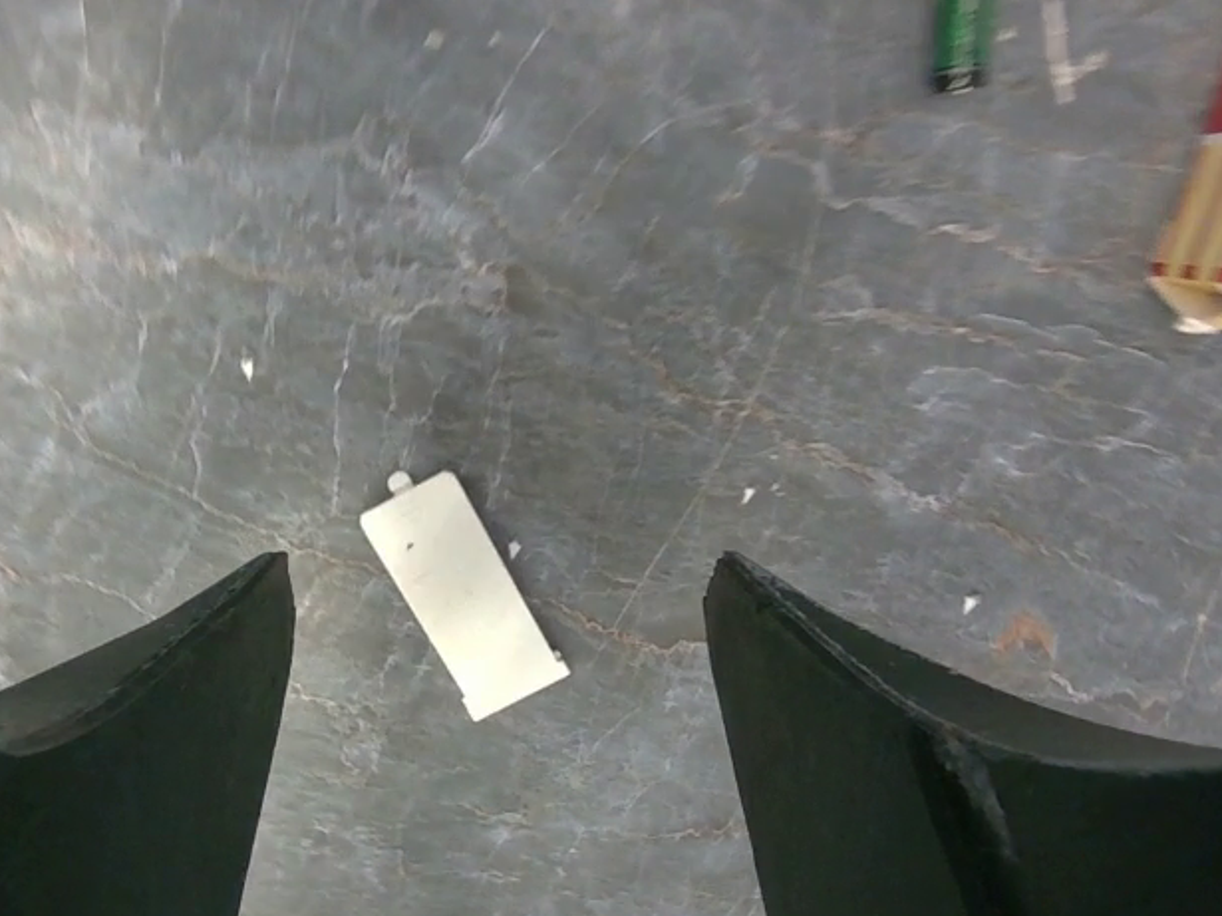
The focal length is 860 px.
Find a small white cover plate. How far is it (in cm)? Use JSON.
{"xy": [461, 595], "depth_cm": 20.0}
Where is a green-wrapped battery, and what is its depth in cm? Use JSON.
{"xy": [960, 38], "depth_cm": 17.5}
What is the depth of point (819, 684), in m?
0.094
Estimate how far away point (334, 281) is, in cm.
17.8
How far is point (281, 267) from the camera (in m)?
0.176
